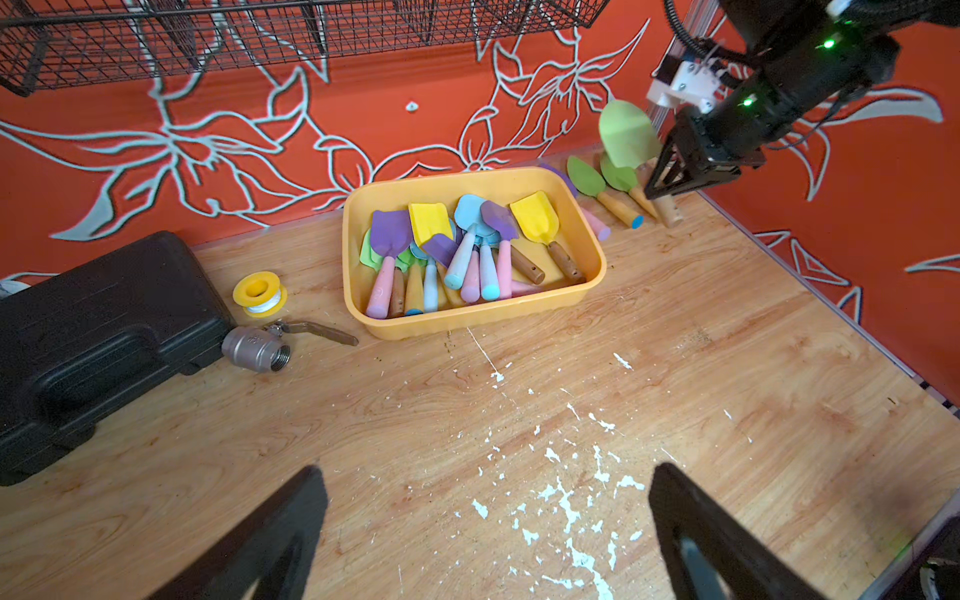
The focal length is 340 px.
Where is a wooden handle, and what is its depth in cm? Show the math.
Location: (525, 265)
Opposite edges: (510, 253), (542, 280)
Size in the image = √((542 − 510)² + (280 − 253)²) = 42 px
Real size ≈ 6.6 cm
Distance = focal length × real size ÷ size in the image = 340 × 6.6 ÷ 42 = 53.4 cm
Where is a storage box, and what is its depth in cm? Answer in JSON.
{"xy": [501, 186], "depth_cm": 57.1}
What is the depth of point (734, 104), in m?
0.327
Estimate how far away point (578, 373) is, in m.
0.452
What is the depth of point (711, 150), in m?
0.344
